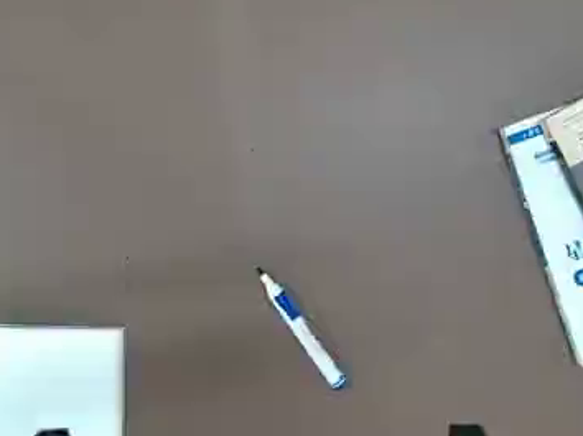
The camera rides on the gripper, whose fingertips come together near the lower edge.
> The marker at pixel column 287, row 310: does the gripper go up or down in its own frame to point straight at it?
down
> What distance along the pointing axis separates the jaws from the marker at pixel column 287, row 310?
43.3 cm
